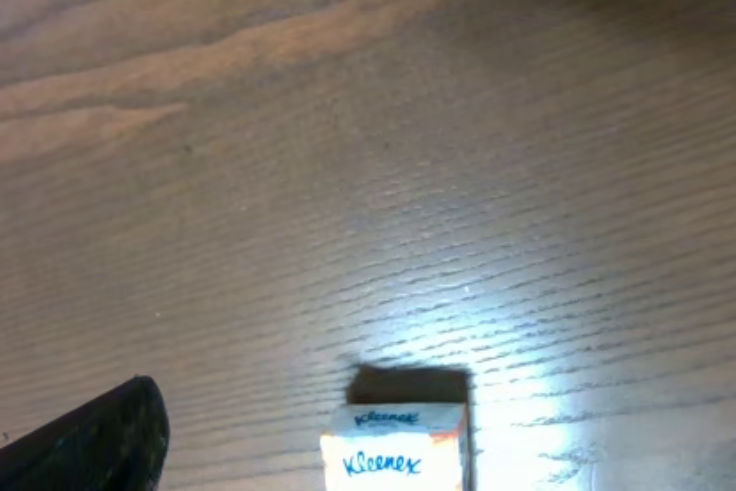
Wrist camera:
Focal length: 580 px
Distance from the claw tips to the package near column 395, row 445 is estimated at 12.6 cm.
